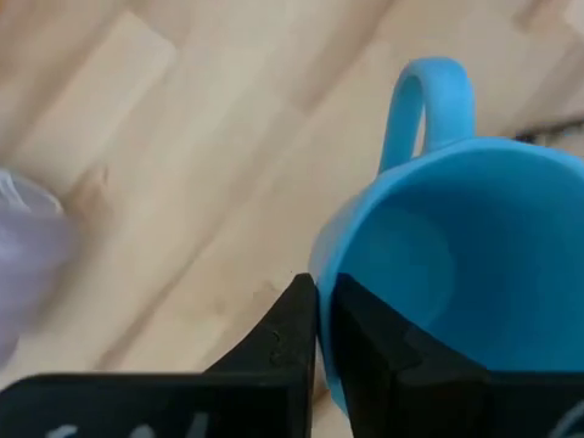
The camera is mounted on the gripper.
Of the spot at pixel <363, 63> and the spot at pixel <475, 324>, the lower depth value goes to the spot at pixel <475, 324>.
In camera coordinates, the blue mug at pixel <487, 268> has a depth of 14.4 cm.
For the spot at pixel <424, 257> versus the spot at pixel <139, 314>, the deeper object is the spot at pixel <139, 314>.
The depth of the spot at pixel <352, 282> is 10.0 cm.
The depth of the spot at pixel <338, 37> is 26.4 cm.
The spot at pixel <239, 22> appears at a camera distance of 25.8 cm.
